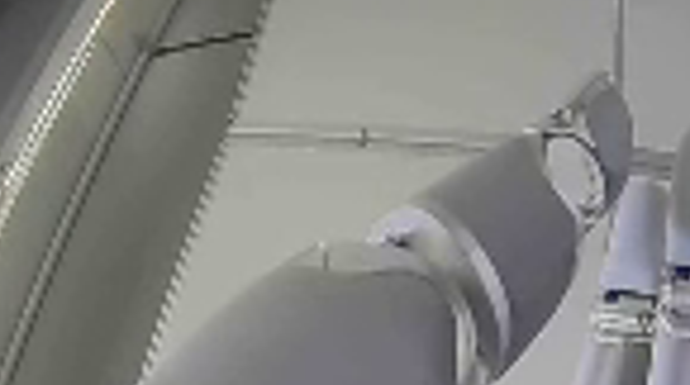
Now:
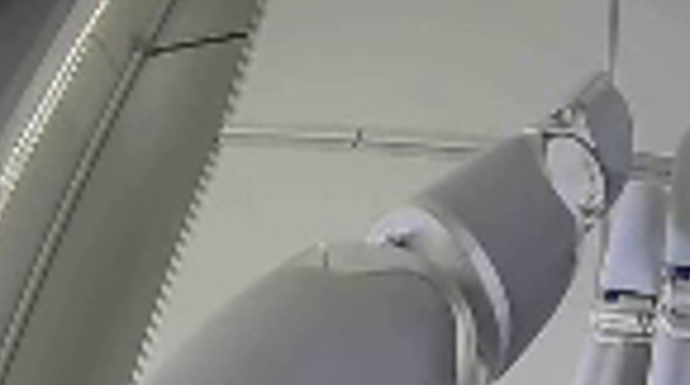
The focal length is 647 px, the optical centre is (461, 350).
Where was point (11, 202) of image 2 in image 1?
[17, 204]
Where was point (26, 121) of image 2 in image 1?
[31, 123]
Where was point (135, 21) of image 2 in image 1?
[140, 22]
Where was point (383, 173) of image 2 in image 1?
[393, 171]
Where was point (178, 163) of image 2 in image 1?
[184, 164]
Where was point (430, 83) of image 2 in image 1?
[437, 81]
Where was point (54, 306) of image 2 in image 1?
[61, 307]
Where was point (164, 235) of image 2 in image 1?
[170, 235]
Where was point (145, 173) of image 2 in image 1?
[151, 174]
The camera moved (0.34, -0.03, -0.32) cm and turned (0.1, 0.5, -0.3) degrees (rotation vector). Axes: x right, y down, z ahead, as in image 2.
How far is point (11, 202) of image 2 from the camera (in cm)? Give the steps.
In image 1: (17, 204)
Lens distortion: too large to triangulate
Depth ≈ 136.9 cm
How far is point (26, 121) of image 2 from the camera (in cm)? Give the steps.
In image 1: (31, 123)
Lens distortion: too large to triangulate
Depth ≈ 135.2 cm
